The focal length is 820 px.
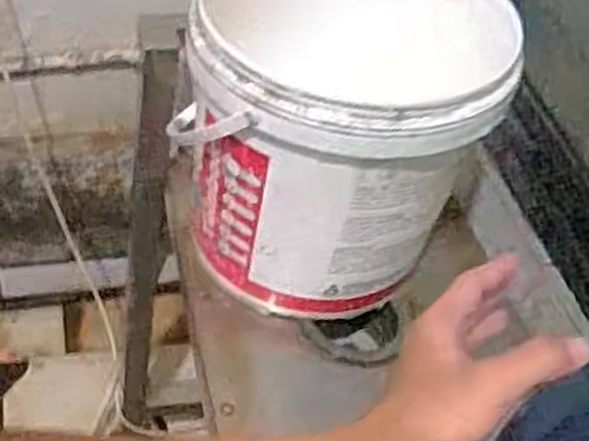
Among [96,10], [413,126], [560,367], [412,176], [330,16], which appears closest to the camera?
[560,367]

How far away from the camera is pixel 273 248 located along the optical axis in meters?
0.864

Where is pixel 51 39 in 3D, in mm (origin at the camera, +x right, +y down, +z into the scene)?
(-420, -316, 1371)

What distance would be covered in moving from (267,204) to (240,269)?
0.327 feet

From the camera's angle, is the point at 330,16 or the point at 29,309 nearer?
the point at 330,16

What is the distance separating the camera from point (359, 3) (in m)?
1.000

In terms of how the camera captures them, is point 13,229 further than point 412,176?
Yes

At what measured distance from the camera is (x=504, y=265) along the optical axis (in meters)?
0.484

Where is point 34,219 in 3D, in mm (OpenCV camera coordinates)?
(-537, -1, 1636)

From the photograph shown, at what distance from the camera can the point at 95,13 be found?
1.366m

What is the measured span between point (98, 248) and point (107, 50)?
501 millimetres

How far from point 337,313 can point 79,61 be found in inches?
29.18

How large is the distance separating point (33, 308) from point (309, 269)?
1.129m

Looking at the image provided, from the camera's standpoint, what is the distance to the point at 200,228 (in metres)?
0.923

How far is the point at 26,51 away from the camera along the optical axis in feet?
4.480

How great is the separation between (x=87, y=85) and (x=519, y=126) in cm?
73.0

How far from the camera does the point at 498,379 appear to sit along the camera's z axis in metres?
0.400

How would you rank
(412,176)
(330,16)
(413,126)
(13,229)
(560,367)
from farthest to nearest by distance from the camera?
(13,229)
(330,16)
(412,176)
(413,126)
(560,367)

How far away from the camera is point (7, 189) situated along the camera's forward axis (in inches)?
61.32

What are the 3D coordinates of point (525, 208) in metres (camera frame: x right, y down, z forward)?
(0.292, -0.015, 1.128)

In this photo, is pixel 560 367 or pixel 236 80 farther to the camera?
pixel 236 80

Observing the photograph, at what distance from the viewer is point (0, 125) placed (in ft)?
4.786

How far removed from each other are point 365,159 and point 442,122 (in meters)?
0.071
